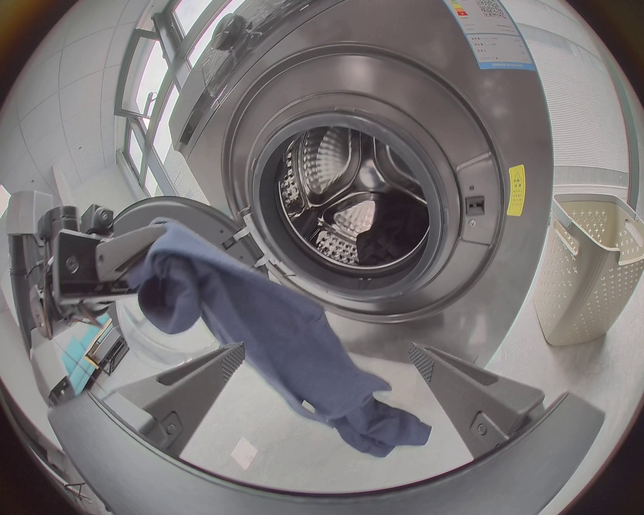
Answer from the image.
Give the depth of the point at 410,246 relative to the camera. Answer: roughly 14.2 in
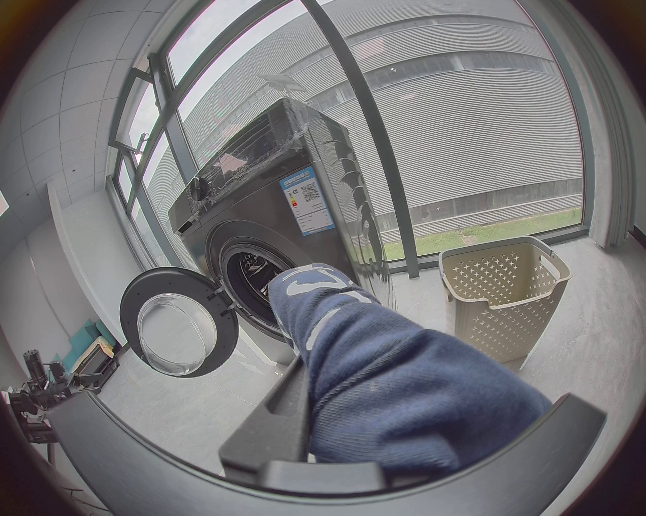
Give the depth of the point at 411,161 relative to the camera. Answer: roughly 31.5 in
